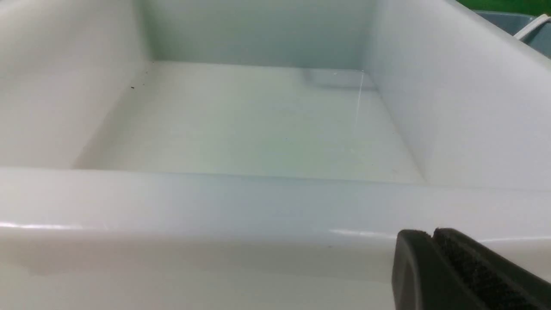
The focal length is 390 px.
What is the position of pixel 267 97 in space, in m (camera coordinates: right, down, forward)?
(-0.013, -0.082, 0.513)

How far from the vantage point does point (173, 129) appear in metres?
0.442

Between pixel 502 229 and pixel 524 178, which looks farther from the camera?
pixel 524 178

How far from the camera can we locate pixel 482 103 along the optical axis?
0.311 meters

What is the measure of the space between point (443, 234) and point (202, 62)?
0.530m

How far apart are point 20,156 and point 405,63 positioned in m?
0.397

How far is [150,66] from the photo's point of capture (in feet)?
1.866

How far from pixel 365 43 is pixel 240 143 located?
275 millimetres

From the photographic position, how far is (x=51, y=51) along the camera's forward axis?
0.340 m

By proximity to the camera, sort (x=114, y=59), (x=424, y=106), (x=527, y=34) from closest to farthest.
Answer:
(x=424, y=106), (x=114, y=59), (x=527, y=34)

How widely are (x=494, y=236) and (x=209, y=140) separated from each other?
0.334 meters

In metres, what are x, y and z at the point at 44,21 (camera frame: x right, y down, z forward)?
(-0.196, -0.116, 0.328)

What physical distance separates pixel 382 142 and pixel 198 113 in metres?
0.221

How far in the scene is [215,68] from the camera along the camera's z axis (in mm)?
580

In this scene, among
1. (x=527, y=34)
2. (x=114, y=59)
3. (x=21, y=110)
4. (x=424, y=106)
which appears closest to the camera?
(x=21, y=110)

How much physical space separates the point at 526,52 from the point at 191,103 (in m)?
0.358

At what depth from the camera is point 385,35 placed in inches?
20.68

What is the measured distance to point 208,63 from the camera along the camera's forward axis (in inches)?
23.07

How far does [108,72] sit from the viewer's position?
17.66 inches

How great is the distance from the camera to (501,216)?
0.461ft

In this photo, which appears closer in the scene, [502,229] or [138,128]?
[502,229]

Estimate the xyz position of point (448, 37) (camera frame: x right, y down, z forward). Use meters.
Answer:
(0.160, -0.115, 0.366)

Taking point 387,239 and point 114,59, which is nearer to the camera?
point 387,239
